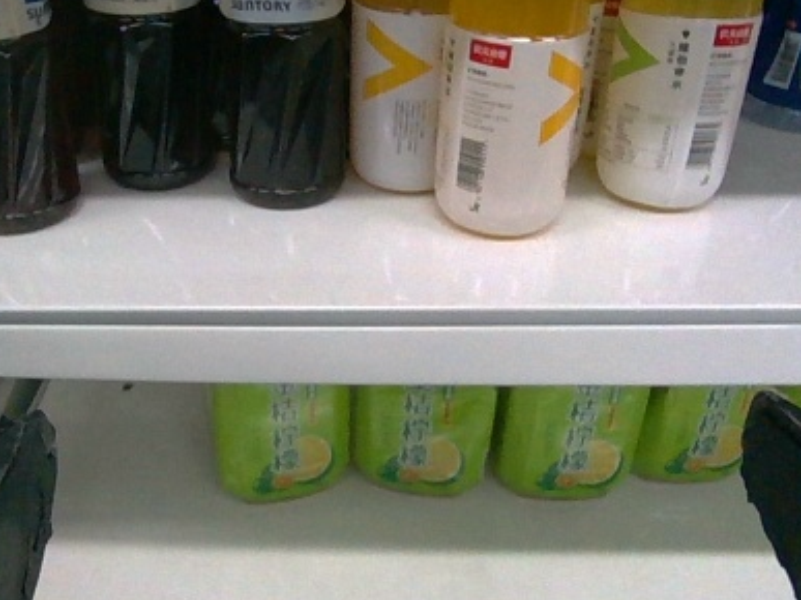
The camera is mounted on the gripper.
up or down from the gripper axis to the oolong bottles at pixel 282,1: down
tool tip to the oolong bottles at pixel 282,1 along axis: 32 cm
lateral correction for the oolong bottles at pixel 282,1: left by 3 cm
